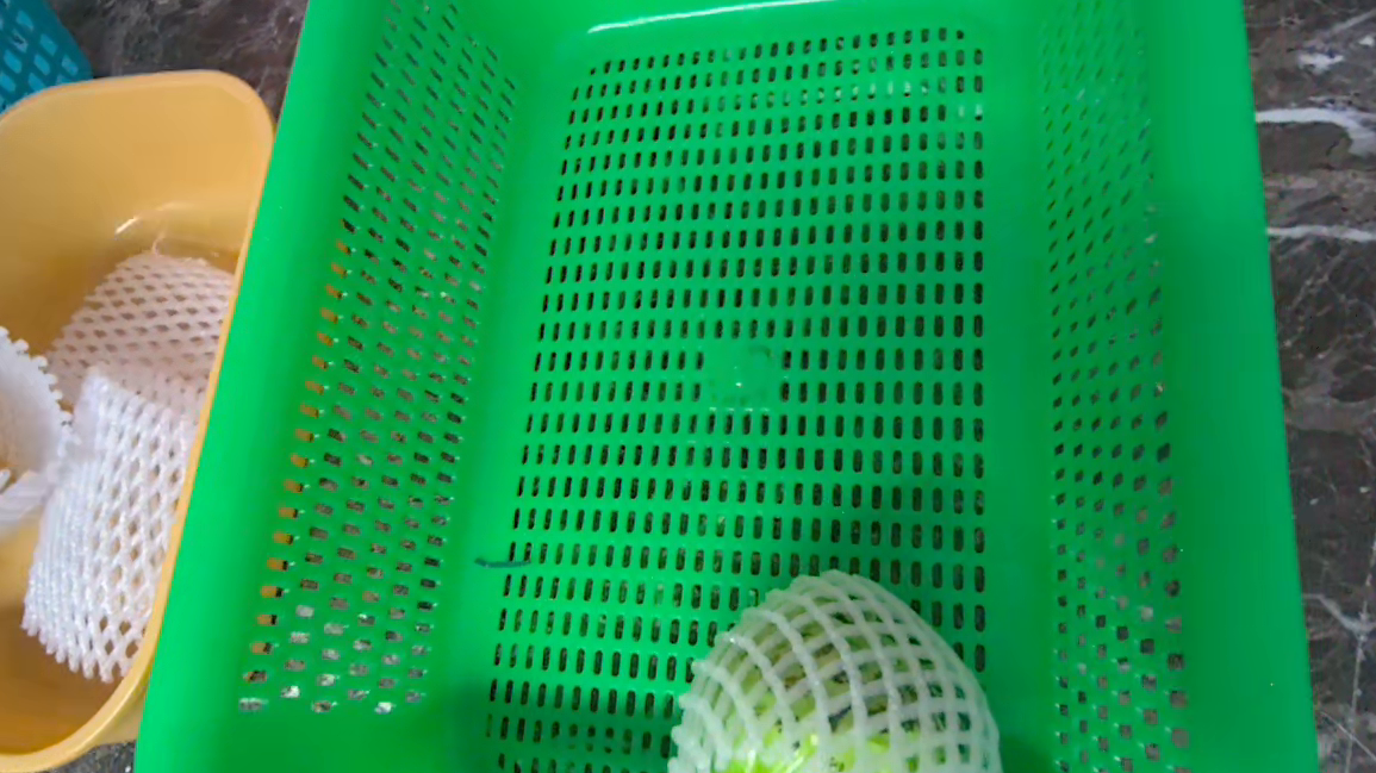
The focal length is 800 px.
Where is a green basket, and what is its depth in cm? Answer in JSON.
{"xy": [757, 262], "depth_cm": 30.6}
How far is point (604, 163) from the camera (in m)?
0.333
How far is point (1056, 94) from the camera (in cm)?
26.8
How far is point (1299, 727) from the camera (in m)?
0.150
